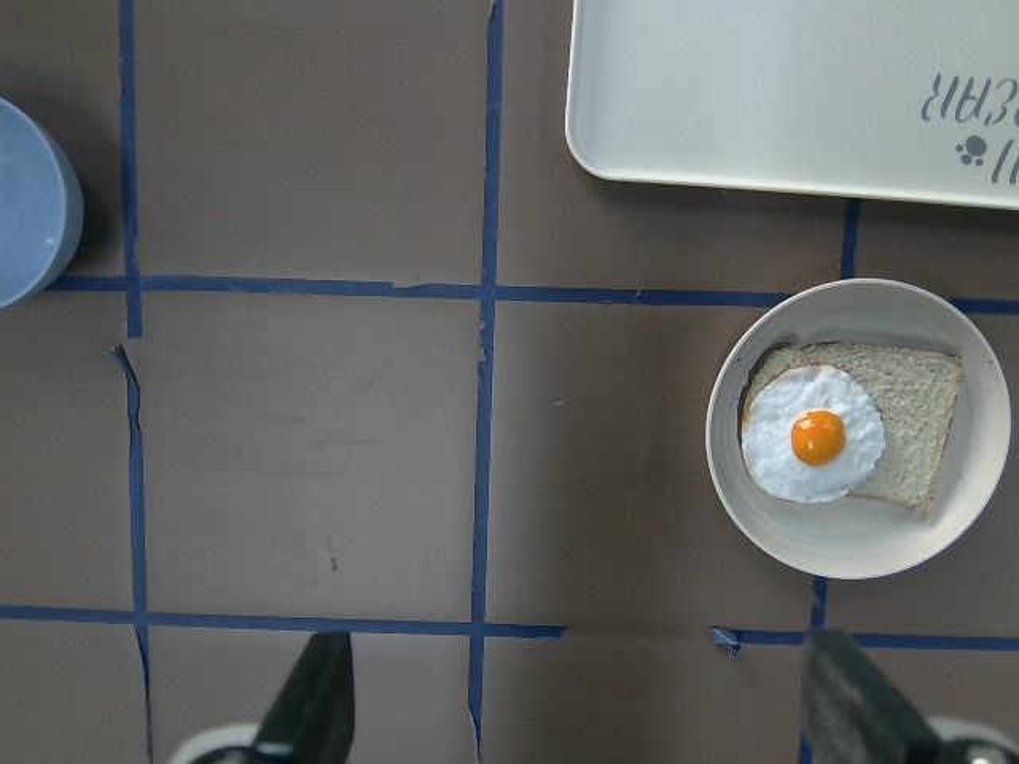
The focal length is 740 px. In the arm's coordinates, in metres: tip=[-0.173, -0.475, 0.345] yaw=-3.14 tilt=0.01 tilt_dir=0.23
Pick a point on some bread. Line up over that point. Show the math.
Bread: pixel (914, 385)
Going straight down, the gripper lands at: (537, 412)
Gap right in the picture ≈ 0.248 m
Gap up in the picture ≈ 0.020 m
Picture right, in the arm's axes = (cos(yaw), sin(yaw)) = (cos(-3.14), sin(-3.14)) = (-1.000, -0.002)
Picture up, in the arm's axes = (-sin(yaw), cos(yaw)) = (0.002, -1.000)
Move = gap right * picture right + gap up * picture up = 0.248 * (-1.000, -0.002) + 0.020 * (0.002, -1.000) = (-0.248, -0.020) m
Goal = tip + move = (-0.173, -0.475) + (-0.248, -0.020) = (-0.421, -0.495) m
Length of the move = sqrt((-0.248)^2 + (-0.020)^2) = 0.249 m
Lined up before the move (within 0.02 m)? 0.249 >= 0.02, so no
